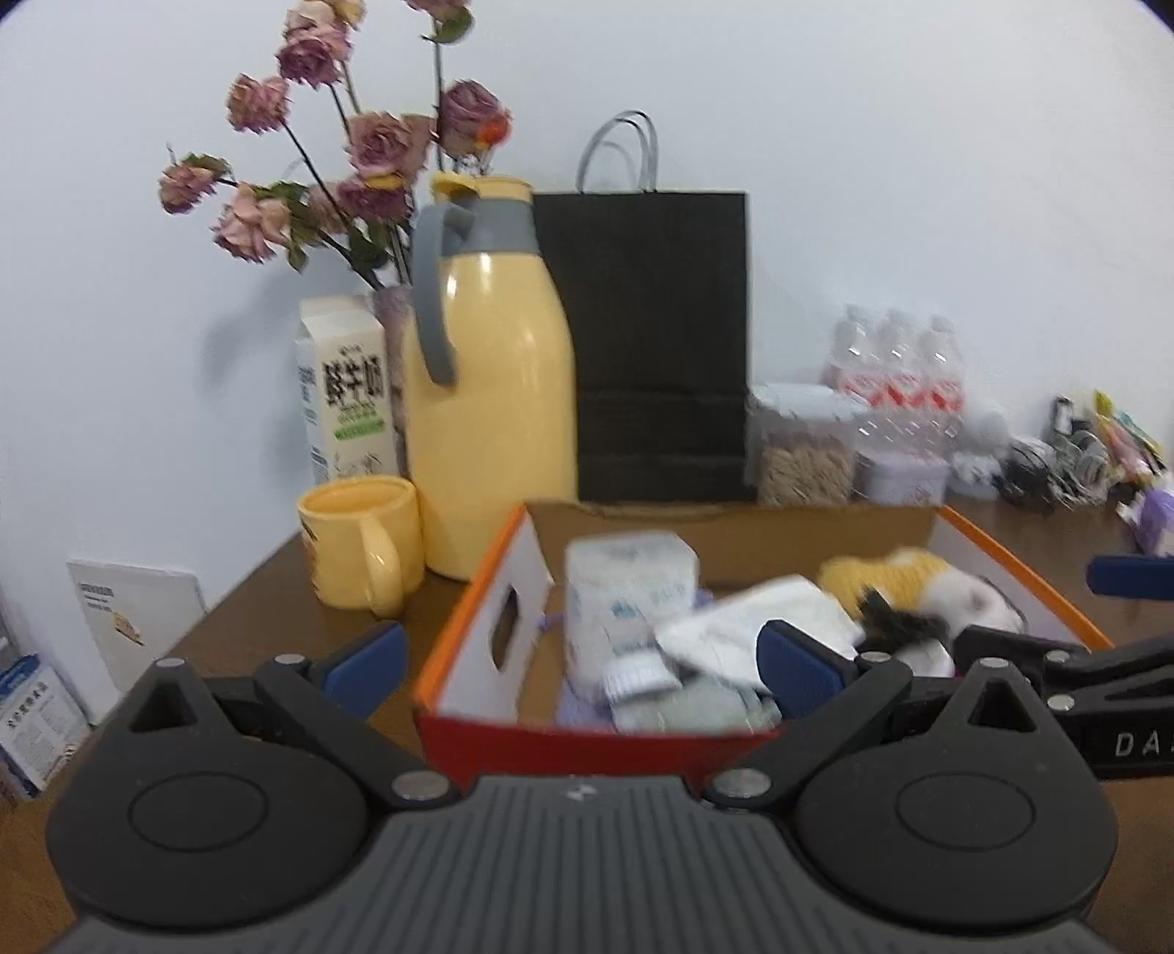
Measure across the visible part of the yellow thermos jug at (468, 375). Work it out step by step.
True size ≈ 13.2 cm
Edges: (404, 378), (573, 371)
Size in the image = √((573 − 404)² + (378 − 371)²) = 169 px
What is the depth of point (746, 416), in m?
0.523
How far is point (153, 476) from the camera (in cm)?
69.0
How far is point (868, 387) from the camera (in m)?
0.573
